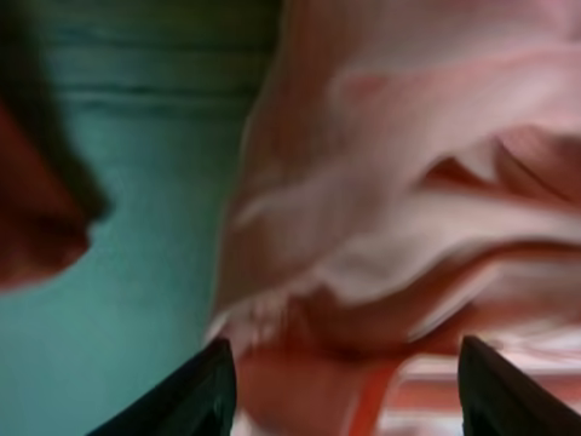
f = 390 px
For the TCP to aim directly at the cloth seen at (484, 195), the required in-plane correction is 3.0 centimetres right and 3.9 centimetres up.
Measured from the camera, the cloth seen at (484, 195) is 8.6 centimetres away.
